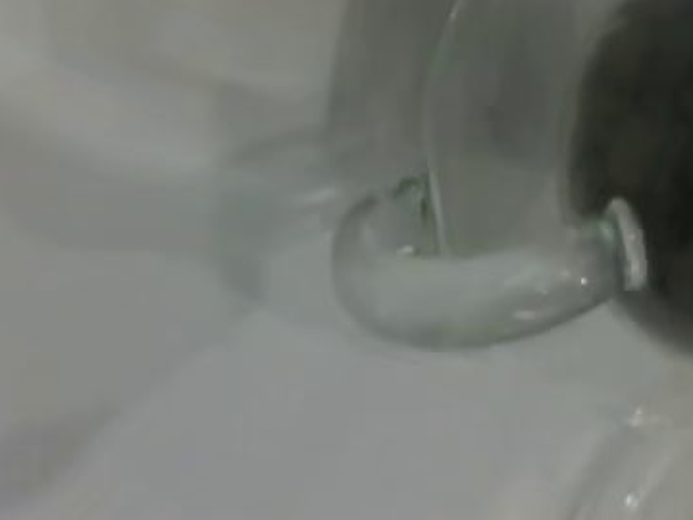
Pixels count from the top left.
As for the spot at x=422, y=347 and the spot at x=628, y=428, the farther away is the spot at x=628, y=428.
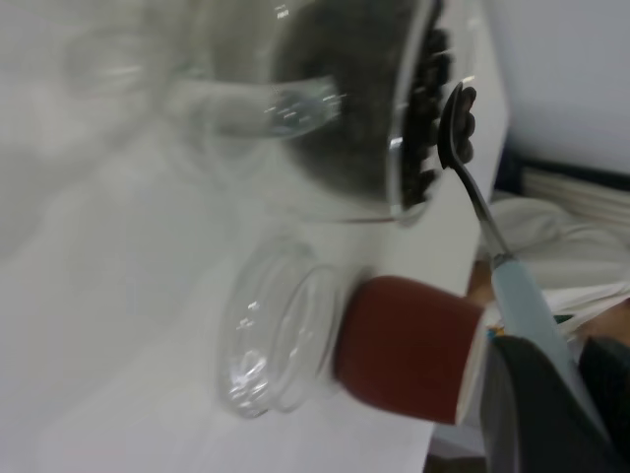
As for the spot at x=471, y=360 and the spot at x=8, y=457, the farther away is the spot at x=471, y=360.
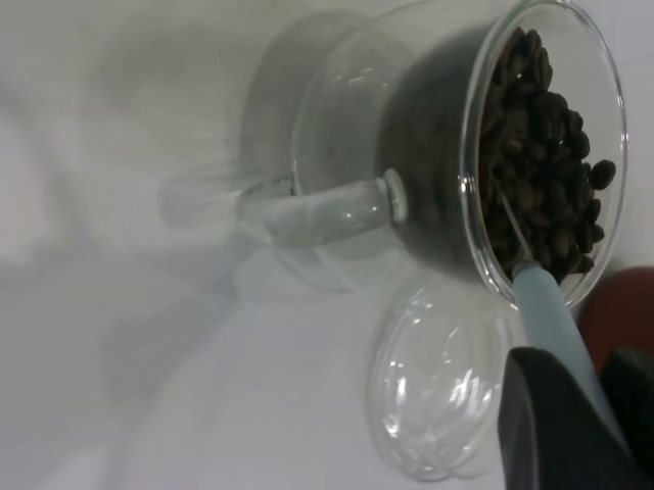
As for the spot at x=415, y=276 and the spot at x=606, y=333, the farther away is the spot at x=606, y=333.
